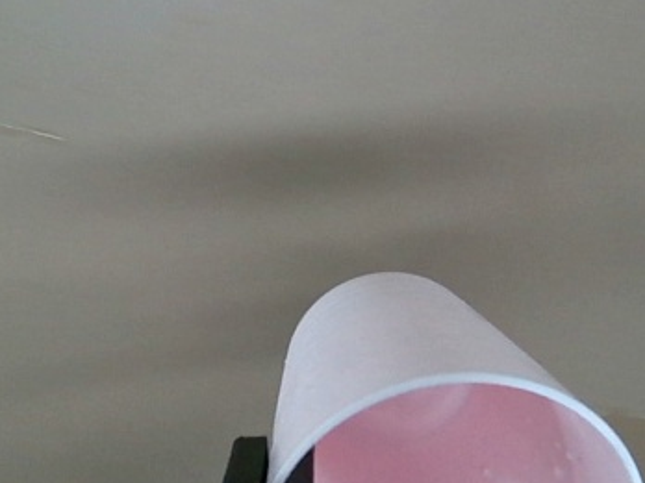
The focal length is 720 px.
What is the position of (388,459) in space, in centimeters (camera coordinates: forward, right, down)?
(21.9, 2.0, 6.6)

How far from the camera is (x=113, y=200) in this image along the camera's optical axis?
1.070 feet

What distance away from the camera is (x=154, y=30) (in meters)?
0.303

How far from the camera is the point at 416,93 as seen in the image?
320mm

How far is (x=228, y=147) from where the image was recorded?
0.322m

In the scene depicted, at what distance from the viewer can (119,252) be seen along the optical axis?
0.335 meters

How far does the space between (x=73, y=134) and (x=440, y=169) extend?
0.545ft

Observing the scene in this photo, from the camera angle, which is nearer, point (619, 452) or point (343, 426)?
point (619, 452)

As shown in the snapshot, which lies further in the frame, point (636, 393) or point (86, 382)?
point (636, 393)

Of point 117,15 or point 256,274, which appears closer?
point 117,15

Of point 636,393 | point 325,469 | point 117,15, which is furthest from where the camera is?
point 636,393

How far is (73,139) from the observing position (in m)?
0.316

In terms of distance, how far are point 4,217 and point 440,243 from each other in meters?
0.202

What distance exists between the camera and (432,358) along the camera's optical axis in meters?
0.138

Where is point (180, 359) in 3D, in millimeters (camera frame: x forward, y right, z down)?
(355, -70, 58)

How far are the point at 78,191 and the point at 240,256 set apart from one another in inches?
3.11

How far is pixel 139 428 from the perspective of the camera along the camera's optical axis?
14.41 inches

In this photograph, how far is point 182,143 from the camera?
0.320 m

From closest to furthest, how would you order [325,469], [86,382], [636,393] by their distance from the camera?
[325,469]
[86,382]
[636,393]

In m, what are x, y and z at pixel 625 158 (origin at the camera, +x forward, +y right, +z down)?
(0.336, 0.142, -0.039)

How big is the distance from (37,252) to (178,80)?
105 millimetres

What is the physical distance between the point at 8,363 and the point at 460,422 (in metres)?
0.234

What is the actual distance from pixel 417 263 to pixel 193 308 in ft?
0.360
